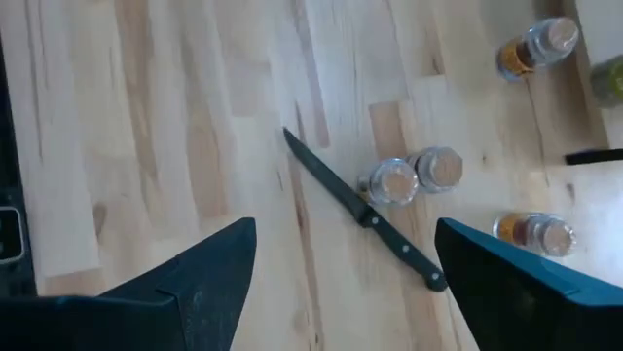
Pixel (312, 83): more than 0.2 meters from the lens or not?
yes
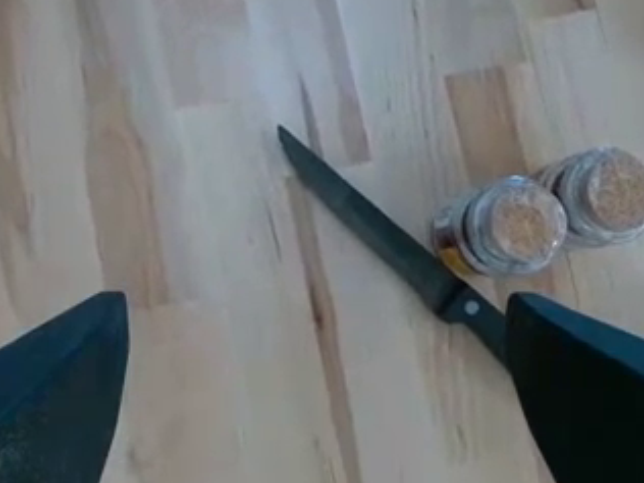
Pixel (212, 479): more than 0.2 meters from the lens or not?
yes
